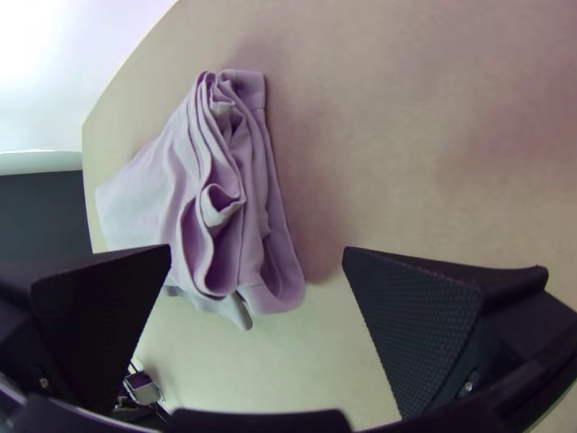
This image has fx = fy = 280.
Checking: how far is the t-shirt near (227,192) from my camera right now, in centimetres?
About 17.3 cm
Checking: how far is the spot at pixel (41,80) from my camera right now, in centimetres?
About 32.5 cm
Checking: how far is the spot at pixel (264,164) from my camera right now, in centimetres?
About 18.5 cm
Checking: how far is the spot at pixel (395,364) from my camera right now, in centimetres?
About 7.4 cm
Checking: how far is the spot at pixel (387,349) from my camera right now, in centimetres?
About 7.9 cm
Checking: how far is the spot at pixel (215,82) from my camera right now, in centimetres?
About 16.9 cm
